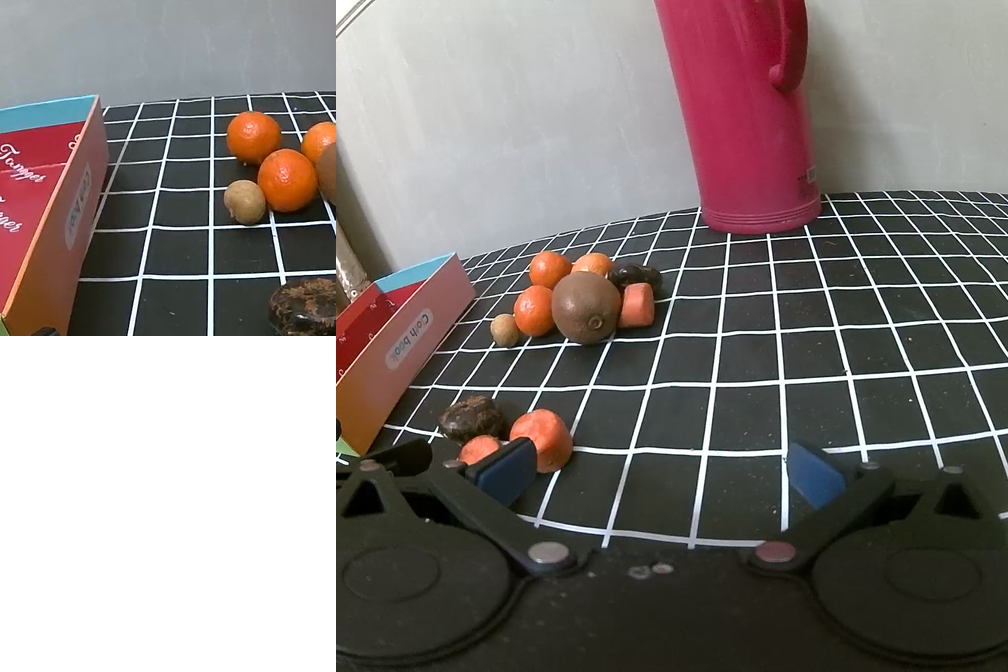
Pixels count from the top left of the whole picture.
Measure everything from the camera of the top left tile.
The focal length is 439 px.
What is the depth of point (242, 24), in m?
0.47
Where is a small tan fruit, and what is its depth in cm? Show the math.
Position in the image: (245, 201)
Edges: (234, 182), (257, 223)
Size in the image = √((257 - 234)² + (223 - 182)²) = 47 px
Actual size ≈ 2.9 cm
Depth = focal length × actual size / size in the image = 439 × 2.9 / 47 = 27.1 cm
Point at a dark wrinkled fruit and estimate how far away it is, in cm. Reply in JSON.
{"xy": [313, 315], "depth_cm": 17.7}
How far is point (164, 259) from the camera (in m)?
0.26
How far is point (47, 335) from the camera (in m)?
0.12
